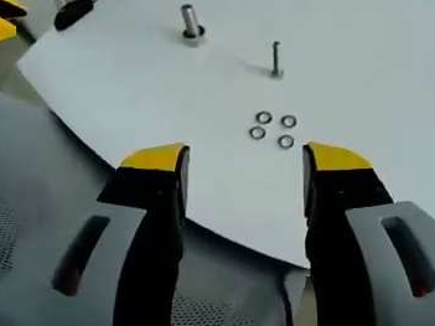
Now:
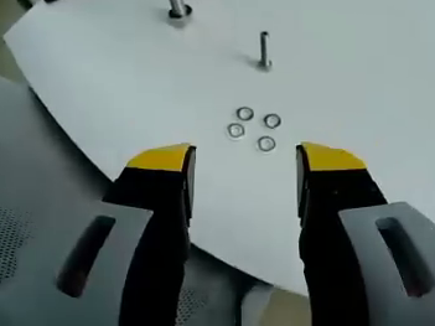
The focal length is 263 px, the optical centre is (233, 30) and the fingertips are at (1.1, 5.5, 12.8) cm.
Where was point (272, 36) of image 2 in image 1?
[282, 45]
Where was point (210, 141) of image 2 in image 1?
[232, 144]
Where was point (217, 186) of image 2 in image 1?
[240, 183]
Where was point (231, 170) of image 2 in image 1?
[255, 168]
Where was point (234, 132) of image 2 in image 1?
[256, 134]
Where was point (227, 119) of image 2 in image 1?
[248, 124]
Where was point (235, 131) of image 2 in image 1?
[256, 133]
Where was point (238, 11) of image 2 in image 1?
[248, 27]
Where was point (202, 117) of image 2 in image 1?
[224, 123]
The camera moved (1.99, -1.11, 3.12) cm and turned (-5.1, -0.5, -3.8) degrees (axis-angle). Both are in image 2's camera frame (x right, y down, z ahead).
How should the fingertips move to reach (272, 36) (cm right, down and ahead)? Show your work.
Same point in image 1: (282, 45)
Lens distortion: too large to triangulate
Depth by eye ≈ 33.9 cm
Right of the camera = (x - centre x) * depth / focal length = (272 - 233) * 33.9 / 263 = 5.0 cm
Down from the camera = (y - centre y) * depth / focal length = (36 - 30) * 33.9 / 263 = 0.8 cm
Offset = (right, down, depth) - fingertips = (5.0, 0.8, 33.9) - (1.1, 5.5, 12.8) = (3.9, -4.7, 21.1) cm
Between the fingers? no
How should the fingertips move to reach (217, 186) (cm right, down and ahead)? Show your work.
Same point in image 1: (240, 183)
Lens distortion: noticeable, but triangulation still works here
With the camera's turn undone = (240, 183) rotated by (5.1, 0.5, 3.8) degrees = (233, 153)
Shift in y = 153 - 186 = -33 px
Pixels from centre = 153 - 30 = 123 px
Depth = (focal length * move down - pixels from centre * move ahead) / shift = (263 * (-1.11) - 123 * 3.12) / (-33) = (-291.93 - 383.76) / (-33) = -675.69 / (-33) = 20.5 cm
Right of the camera ≈ -1.5 cm
Down from the camera ≈ 13.9 cm
Offset = (right, down, depth) - fingertips = (-1.5, 13.9, 20.5) - (1.1, 5.5, 12.8) = (-2.6, 8.4, 7.7) cm
Between the fingers? no
